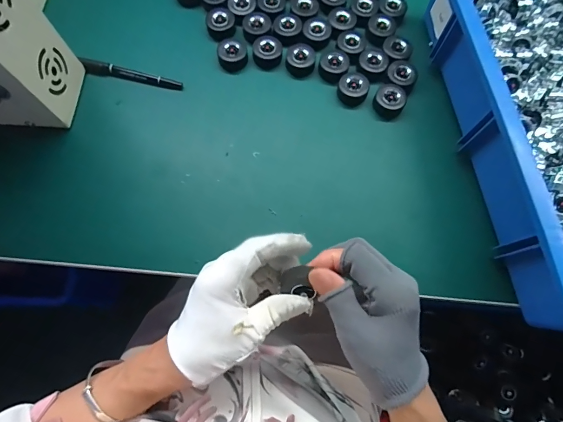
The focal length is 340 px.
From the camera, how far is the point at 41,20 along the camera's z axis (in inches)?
13.84

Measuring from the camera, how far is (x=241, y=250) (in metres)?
0.278

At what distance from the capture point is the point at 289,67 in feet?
1.432

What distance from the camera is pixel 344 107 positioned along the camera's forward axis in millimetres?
429

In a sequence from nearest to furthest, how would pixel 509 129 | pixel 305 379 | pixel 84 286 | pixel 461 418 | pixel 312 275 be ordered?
pixel 312 275 < pixel 509 129 < pixel 305 379 < pixel 461 418 < pixel 84 286

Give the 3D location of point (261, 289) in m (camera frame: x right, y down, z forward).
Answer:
(-0.019, 0.074, 0.322)

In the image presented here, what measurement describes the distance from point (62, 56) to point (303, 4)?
299 millimetres

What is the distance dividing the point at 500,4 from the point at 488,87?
0.394 ft

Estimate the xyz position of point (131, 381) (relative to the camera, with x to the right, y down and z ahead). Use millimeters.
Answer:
(-125, 142, 286)

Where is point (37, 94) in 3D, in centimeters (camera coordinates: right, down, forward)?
(-24.9, -11.9, 34.9)

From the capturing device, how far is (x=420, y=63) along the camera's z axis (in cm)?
44.5

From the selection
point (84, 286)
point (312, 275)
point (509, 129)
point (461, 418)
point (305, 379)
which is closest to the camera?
point (312, 275)

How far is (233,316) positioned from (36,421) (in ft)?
0.674

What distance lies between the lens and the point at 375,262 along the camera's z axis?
0.267m

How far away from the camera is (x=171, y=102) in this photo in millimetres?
427

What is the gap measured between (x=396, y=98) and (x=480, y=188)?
0.143 m

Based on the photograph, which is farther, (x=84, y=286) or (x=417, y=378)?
(x=84, y=286)

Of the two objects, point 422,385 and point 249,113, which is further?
point 249,113

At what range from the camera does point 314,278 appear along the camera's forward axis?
0.265 m

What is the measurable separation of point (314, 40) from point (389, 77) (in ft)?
0.350

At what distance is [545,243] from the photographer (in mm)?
289

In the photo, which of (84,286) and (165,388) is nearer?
(165,388)

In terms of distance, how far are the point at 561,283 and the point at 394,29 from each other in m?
0.349
